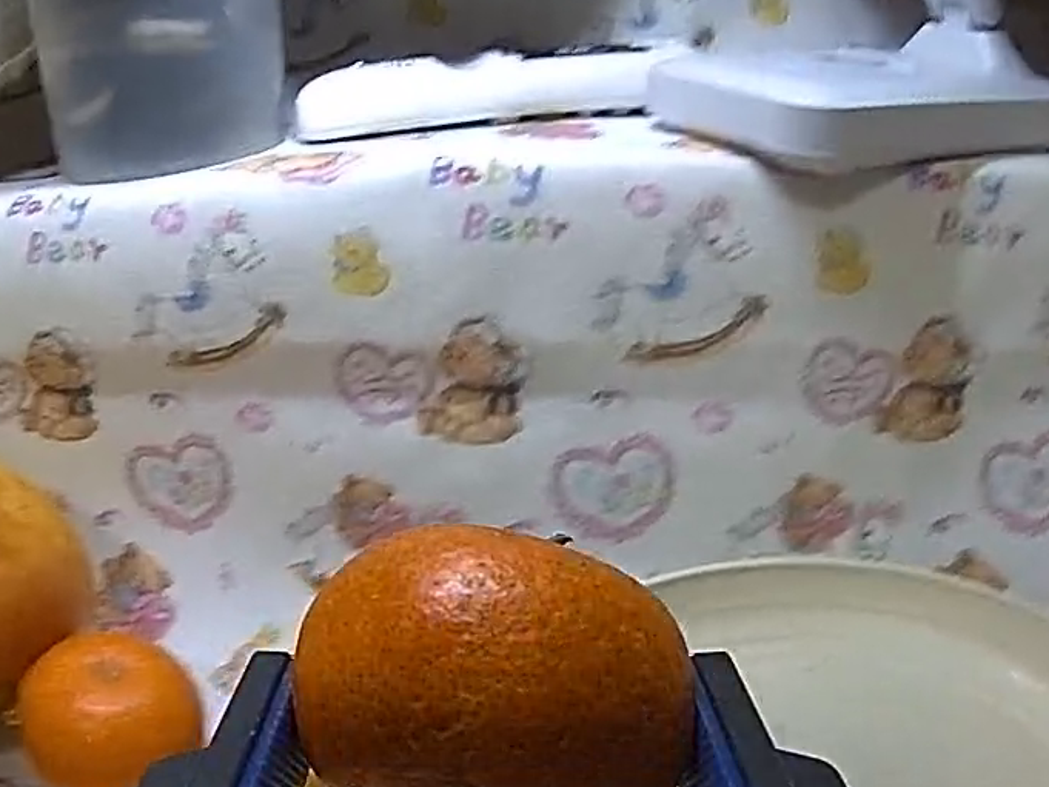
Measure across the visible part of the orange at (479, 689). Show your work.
Physical size: about 4.6 cm
Endpoints: (300, 630), (687, 759)
Size in the image = sqrt((687 - 300)^2 + (759 - 630)^2) = 408 px
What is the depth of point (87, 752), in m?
0.207
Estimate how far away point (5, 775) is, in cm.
23.4
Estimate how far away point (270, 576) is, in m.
0.288
